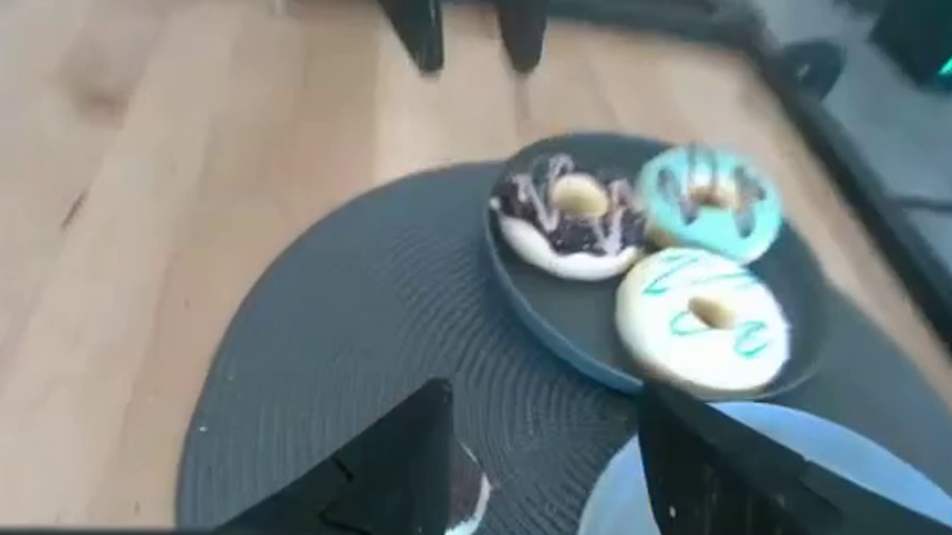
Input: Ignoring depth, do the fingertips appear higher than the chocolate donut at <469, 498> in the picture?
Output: yes
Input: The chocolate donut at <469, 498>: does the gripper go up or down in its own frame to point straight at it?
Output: down
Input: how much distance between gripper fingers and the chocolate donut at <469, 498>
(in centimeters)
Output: around 13.5 cm
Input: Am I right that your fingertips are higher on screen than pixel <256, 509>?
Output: yes
